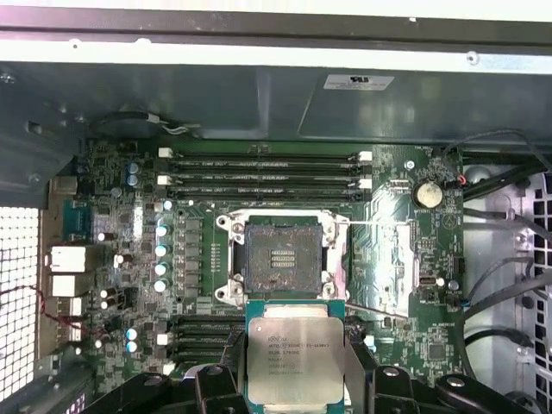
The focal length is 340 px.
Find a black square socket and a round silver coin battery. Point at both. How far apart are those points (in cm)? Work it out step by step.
Black square socket: pixel (282, 258), depth ≈ 26.3 cm
Round silver coin battery: pixel (427, 194), depth ≈ 26.5 cm
Gap across the image ≈ 12.3 cm
Depth gap = 26.5 - 26.3 = 0.2 cm
Total distance = √(gap across the image² + depth gap²) = √(12.3² + 0.2²) = 12.3 cm
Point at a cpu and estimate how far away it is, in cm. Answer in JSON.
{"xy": [295, 361], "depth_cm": 15.2}
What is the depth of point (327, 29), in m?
0.12
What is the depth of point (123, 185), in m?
0.27
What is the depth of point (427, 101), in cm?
17.8
